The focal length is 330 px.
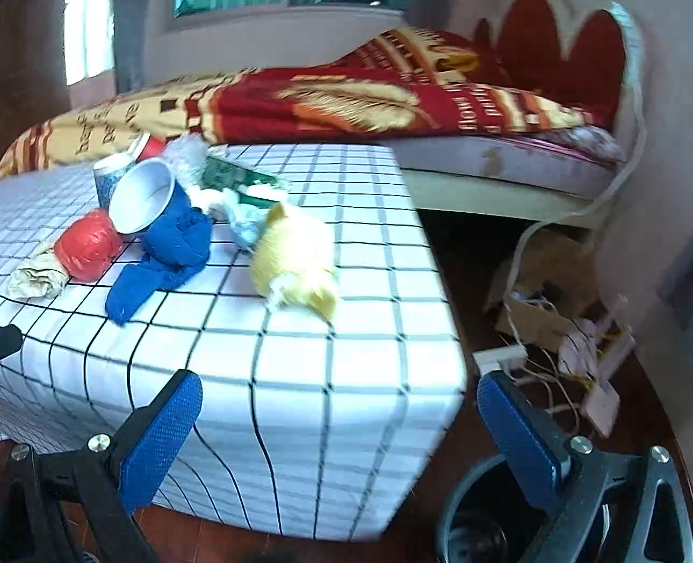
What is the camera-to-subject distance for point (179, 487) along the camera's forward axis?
1.071 ft

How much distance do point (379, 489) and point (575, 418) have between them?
622 mm

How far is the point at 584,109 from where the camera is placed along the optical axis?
24.32 inches

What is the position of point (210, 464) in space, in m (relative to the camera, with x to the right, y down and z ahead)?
(-0.130, 0.177, 0.263)

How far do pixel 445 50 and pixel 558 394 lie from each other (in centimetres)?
139.8

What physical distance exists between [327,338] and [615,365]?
818 mm

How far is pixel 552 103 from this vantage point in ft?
2.09

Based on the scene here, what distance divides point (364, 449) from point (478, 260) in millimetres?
978

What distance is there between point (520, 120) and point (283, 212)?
26.33 inches

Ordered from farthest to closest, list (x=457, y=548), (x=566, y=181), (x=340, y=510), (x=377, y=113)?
(x=566, y=181) → (x=377, y=113) → (x=457, y=548) → (x=340, y=510)

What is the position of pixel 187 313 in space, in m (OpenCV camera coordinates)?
(-0.119, 0.024, 0.226)

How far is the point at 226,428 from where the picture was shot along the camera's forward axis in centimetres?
19.7

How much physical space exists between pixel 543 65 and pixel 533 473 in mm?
1424

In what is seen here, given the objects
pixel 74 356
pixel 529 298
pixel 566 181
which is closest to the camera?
pixel 74 356

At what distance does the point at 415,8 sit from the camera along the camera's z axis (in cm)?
145.6

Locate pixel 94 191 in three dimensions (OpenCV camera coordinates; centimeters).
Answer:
(-43.8, -15.5, 43.3)

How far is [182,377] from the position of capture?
0.332 ft

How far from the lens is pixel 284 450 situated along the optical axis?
0.749ft

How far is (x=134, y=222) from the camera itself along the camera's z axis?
280 millimetres

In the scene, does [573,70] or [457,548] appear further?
[573,70]

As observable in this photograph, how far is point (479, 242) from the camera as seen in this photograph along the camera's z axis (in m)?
1.17

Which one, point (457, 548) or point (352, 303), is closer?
point (352, 303)
